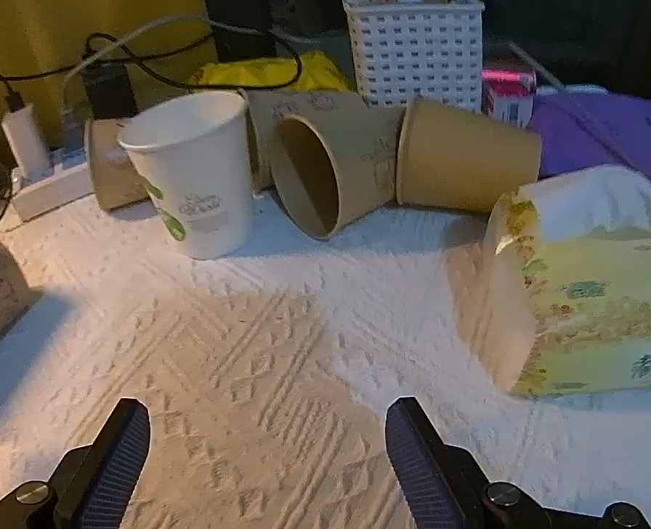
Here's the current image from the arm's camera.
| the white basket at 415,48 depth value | 28.5 cm |
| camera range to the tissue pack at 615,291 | 14.3 cm |
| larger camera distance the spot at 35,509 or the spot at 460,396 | The spot at 460,396 |
